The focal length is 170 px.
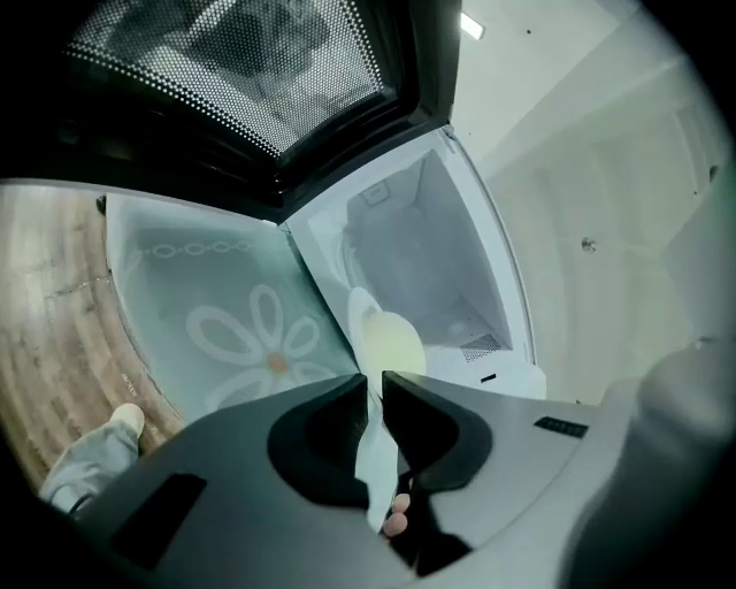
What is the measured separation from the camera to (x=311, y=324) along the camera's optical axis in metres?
0.206

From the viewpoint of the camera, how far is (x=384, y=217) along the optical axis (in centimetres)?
40.6

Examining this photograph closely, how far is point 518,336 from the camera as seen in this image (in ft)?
0.606

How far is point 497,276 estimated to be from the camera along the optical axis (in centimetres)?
17.5

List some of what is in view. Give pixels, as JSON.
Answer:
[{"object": "plate", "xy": [385, 337]}]

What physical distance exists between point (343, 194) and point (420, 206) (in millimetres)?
241

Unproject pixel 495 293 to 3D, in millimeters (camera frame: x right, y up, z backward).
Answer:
(155, -3, -187)

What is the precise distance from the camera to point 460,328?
311 mm

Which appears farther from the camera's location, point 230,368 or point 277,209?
point 277,209

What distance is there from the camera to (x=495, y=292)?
0.611ft

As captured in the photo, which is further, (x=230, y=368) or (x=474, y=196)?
(x=474, y=196)

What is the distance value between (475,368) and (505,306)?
0.094 metres

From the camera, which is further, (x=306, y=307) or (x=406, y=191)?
(x=406, y=191)

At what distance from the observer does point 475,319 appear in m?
0.308

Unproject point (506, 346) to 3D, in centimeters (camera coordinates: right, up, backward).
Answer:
(19.1, -7.7, -19.9)

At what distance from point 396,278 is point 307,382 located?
0.334m

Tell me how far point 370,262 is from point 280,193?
0.989 ft

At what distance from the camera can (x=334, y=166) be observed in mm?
149
